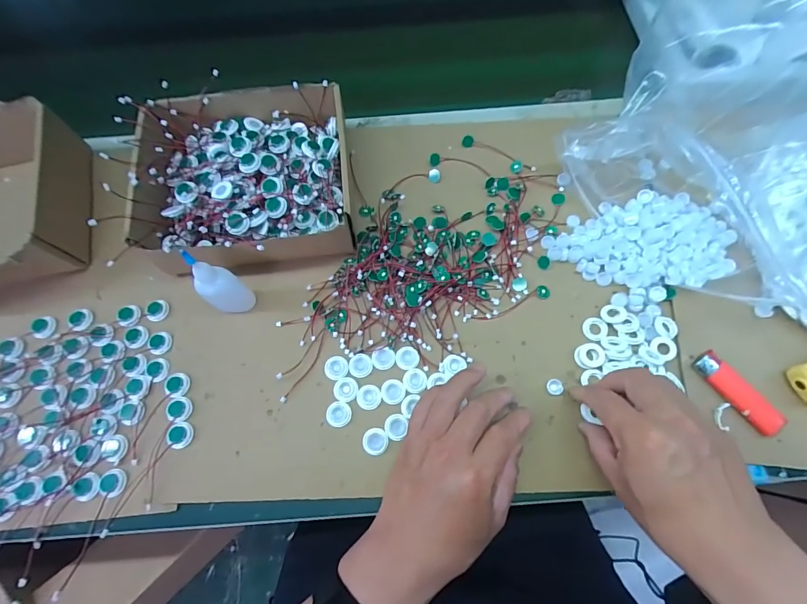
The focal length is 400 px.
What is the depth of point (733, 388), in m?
0.35
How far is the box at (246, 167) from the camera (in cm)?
42.3
